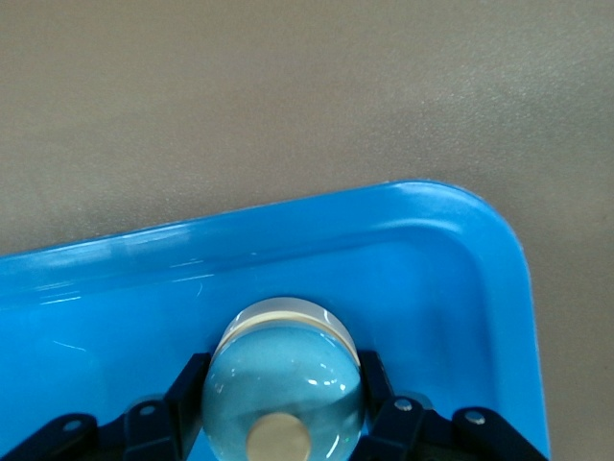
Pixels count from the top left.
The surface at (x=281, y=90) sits 140 mm from the camera.
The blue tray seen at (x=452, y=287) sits 135 mm from the camera.
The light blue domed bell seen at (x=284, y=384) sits 117 mm from the camera.
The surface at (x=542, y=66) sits 132 mm from the camera.
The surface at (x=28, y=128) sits 150 mm from the camera.
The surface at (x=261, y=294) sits 150 mm from the camera.
